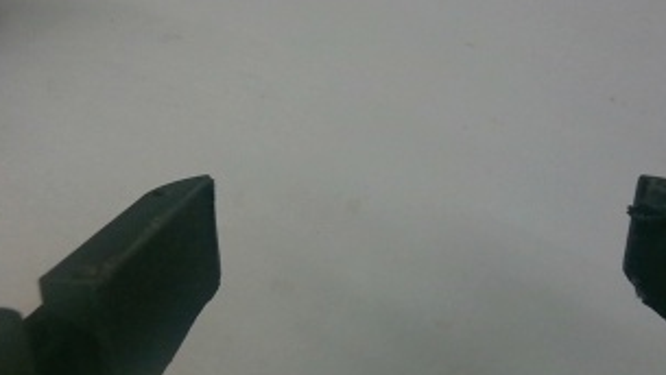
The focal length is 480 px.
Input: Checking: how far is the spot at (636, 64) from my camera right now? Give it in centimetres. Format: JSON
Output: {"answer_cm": 22.6}
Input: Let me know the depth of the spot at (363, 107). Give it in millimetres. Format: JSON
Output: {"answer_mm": 227}
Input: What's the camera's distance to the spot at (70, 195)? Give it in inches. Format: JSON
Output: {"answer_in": 8.4}
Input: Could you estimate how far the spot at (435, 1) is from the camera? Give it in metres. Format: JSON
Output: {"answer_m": 0.275}
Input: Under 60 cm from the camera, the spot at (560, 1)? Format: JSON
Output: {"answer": true}
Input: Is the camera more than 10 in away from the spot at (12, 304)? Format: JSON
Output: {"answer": false}
